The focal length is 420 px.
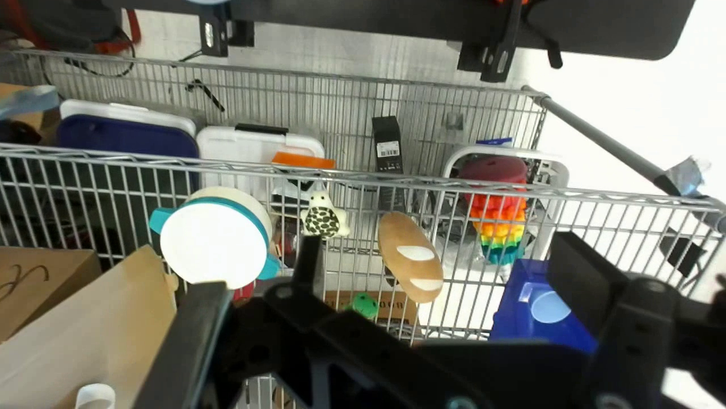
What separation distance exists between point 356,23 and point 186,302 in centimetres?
37.8

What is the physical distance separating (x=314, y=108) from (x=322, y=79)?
8.4 centimetres

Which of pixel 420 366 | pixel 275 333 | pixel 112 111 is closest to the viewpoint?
pixel 420 366

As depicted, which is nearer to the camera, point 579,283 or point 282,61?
point 579,283

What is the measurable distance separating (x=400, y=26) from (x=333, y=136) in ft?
2.628

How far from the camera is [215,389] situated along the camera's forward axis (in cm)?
7.5

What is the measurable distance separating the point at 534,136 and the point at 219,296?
1.152m

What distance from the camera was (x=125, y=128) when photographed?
1.011m

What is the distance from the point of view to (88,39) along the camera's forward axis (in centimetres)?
125.1

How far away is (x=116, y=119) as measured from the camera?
1.006m

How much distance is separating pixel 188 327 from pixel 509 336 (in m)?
0.493

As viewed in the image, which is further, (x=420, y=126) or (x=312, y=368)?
(x=420, y=126)

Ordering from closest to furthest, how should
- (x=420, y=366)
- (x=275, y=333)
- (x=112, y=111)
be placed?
(x=420, y=366)
(x=275, y=333)
(x=112, y=111)

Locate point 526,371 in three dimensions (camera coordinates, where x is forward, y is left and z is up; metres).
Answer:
(0.085, -0.033, -0.034)

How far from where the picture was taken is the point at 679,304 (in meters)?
0.115

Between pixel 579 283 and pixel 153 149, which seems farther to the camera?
pixel 153 149

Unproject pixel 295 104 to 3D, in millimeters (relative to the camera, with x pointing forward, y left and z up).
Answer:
(1179, 197, 289)

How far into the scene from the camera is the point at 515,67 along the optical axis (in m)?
1.090

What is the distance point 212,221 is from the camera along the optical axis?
50.0 centimetres

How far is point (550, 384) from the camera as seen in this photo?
0.267ft

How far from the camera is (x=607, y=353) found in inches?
3.11

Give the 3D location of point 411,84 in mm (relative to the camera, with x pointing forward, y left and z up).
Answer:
(1106, -123, 324)
